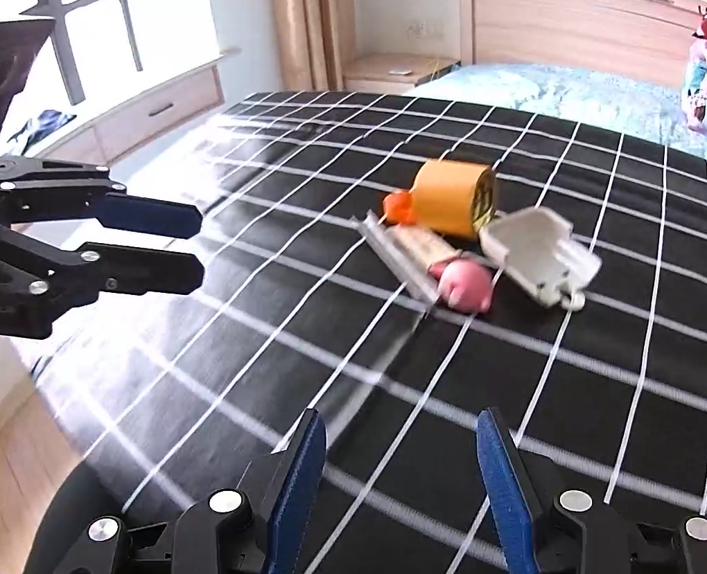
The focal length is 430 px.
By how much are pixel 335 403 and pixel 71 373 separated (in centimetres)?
19.5

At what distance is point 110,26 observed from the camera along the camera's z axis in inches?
62.34

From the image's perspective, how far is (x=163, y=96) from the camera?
4.542 feet

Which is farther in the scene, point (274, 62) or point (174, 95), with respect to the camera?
point (274, 62)

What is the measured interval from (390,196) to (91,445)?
25.3 cm

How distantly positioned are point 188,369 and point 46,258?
0.410 ft

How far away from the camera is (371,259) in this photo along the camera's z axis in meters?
0.270

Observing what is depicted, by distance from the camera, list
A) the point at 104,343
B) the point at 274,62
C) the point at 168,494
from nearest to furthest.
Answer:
the point at 168,494
the point at 104,343
the point at 274,62

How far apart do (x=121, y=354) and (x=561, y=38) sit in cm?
193.2

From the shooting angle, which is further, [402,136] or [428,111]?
[428,111]

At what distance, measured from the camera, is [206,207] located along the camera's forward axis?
36.6 cm

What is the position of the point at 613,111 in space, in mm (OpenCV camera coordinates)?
(807, -590, 1100)

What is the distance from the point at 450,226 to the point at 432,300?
0.179ft

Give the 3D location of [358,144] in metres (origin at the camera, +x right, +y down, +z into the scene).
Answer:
(0.002, -0.139, 0.401)

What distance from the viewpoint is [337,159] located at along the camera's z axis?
1.255 feet

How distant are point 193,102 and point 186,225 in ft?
5.147

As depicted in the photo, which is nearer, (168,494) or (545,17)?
(168,494)

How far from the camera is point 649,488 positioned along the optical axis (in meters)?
0.132

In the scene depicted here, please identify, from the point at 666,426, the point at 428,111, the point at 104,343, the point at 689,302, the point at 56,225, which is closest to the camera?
the point at 666,426

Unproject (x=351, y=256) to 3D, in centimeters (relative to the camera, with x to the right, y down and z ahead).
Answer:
(-0.2, -2.0, 27.6)

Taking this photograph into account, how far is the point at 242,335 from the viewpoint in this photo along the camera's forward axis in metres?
0.243

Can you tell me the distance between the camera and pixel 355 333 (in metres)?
0.228

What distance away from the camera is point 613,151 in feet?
1.079
